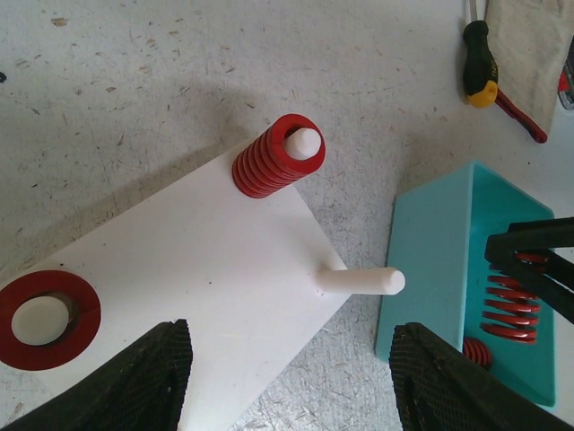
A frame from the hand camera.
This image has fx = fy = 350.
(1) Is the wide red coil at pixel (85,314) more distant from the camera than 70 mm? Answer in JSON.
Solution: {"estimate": true}
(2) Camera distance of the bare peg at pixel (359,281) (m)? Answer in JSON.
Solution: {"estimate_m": 0.186}
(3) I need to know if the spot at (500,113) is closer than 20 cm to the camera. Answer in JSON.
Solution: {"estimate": false}
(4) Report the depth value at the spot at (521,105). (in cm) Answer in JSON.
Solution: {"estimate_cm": 40.3}
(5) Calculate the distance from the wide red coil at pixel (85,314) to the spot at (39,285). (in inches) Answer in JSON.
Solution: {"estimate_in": 0.6}
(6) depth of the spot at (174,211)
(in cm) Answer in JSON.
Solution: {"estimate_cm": 18.3}
